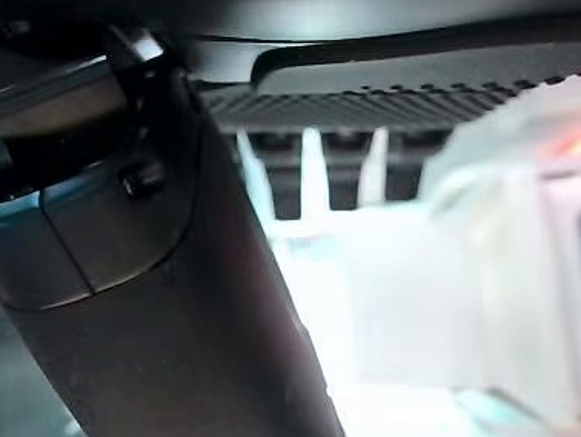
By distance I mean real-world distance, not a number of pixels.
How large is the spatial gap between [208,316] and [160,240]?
13 mm

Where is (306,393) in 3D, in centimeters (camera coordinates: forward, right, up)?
(7.7, 0.3, -3.0)

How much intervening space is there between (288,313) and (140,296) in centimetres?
2.6

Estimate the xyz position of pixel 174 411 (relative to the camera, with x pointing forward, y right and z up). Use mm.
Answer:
(68, -18, -30)

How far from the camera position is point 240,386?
6.9 centimetres

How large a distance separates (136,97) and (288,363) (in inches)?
1.81

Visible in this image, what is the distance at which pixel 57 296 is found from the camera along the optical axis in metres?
0.061

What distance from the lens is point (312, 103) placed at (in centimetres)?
8.0

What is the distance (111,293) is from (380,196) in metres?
0.095

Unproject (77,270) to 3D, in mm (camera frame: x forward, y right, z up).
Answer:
(60, -28, -7)

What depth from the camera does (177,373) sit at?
2.59 inches

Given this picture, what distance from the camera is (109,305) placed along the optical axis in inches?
2.44

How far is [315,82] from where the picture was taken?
0.234 ft

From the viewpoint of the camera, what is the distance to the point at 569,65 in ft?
0.214

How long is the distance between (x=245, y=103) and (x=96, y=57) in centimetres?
2.7

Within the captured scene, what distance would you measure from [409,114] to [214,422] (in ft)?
0.204

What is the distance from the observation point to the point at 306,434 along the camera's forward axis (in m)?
0.077

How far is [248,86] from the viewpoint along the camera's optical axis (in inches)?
2.88
